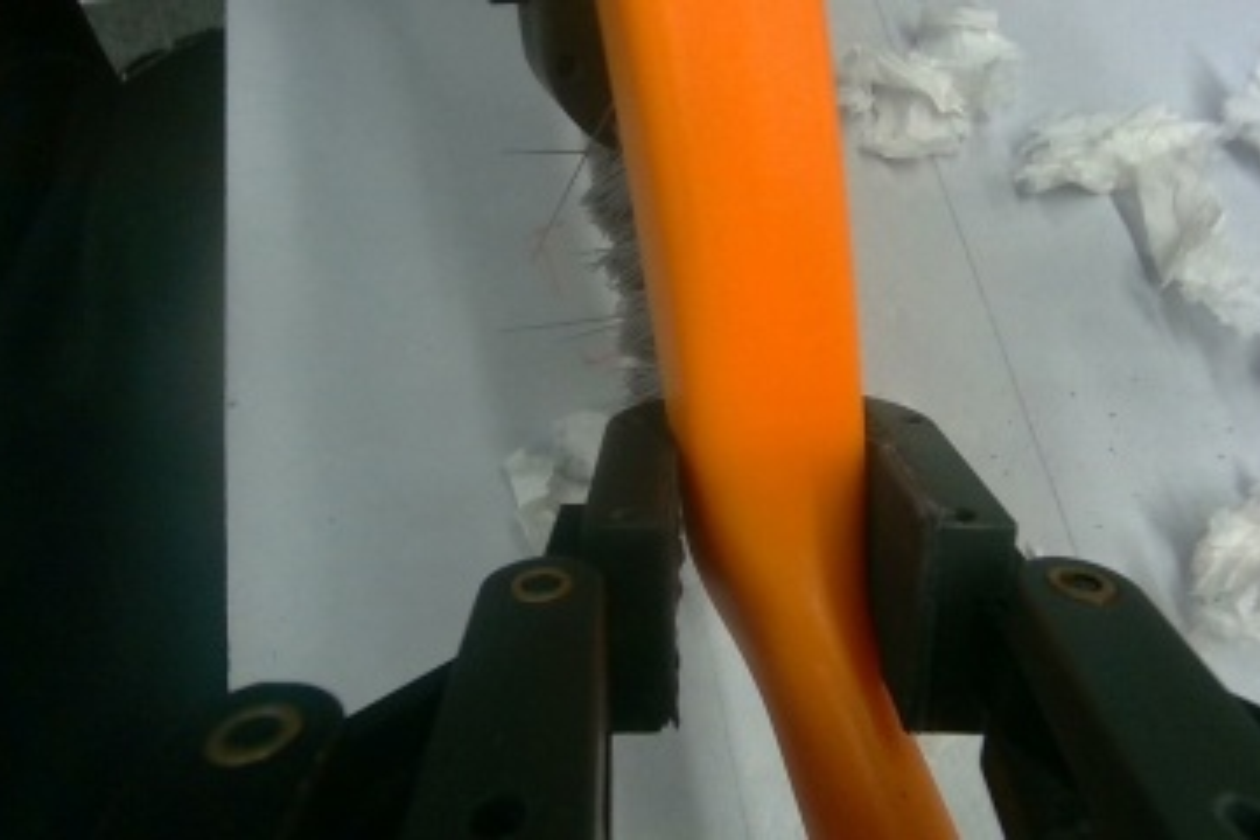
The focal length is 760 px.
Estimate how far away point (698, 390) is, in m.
0.088
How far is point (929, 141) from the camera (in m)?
0.219
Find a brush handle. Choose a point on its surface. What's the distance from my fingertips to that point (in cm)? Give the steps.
Where the fingertips would meet: at (755, 463), depth ≈ 11.2 cm
Brush handle: at (719, 61), depth ≈ 7.8 cm
Forward = object depth - fingertip depth = 7.8 - 11.2 = -3.4 cm
Right of the fingertips ≈ -0.6 cm
Down from the fingertips ≈ -4.3 cm
Total distance = √(forward² + right² + down²) = √((-3.4)² + (-0.6)² + (-4.3)²) = 5.5 cm
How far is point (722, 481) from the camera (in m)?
0.089
